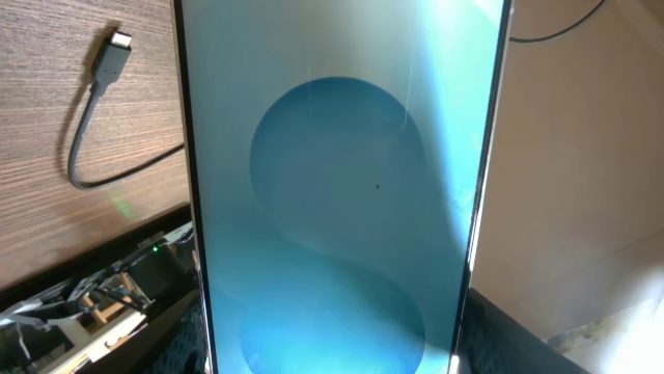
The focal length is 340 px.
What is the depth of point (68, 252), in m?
0.353
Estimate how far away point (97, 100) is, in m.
0.190
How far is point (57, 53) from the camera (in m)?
0.151
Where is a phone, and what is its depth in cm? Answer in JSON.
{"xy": [339, 89], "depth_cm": 7.1}
